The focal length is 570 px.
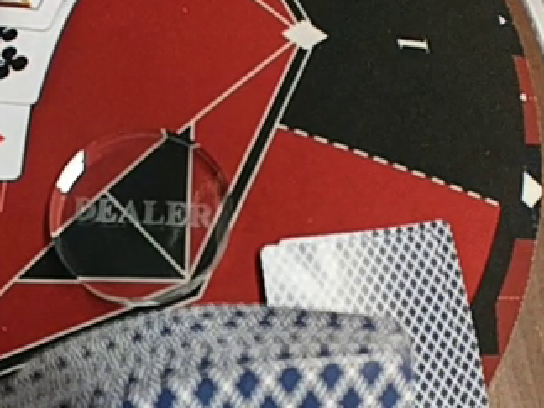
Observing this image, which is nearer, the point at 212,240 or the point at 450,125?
the point at 212,240

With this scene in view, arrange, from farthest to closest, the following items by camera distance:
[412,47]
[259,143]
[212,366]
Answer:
[412,47] → [259,143] → [212,366]

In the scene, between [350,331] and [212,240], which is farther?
[212,240]

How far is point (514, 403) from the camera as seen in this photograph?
0.582 ft

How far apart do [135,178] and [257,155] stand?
0.143 feet

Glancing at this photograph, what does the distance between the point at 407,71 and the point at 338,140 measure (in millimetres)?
45

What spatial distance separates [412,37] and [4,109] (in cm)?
16.5

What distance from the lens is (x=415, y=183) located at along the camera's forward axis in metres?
0.201

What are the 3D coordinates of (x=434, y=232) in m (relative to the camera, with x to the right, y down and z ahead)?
(0.056, 0.009, 0.191)

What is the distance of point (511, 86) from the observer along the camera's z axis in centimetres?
22.4

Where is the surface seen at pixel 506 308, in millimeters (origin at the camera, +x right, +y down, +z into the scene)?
(84, 35, 187)

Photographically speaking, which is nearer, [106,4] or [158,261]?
[158,261]

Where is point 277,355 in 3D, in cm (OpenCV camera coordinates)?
(0.1, 1.4, 5.1)

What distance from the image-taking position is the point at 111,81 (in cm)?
20.5

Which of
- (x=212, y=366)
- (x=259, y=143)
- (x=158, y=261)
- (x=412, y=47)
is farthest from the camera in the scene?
(x=412, y=47)

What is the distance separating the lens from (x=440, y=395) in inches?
6.67

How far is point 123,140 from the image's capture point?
193mm

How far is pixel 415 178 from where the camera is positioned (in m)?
0.202

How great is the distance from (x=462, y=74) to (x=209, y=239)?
12.6cm

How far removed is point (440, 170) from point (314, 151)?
0.048m

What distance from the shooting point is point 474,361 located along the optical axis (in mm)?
174

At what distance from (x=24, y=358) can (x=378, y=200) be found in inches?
5.18

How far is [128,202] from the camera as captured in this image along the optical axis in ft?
0.604
